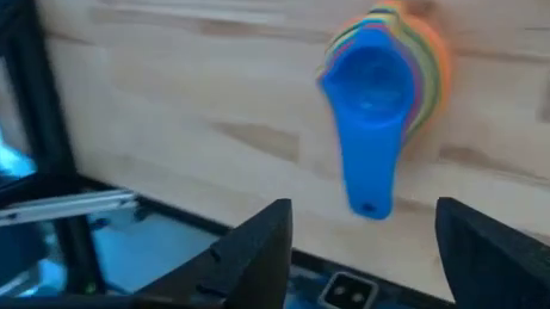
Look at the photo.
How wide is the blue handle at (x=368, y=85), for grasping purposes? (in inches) about 1.9 inches
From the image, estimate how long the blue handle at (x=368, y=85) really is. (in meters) about 0.101 meters
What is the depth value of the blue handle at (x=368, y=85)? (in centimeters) about 24.5 centimeters
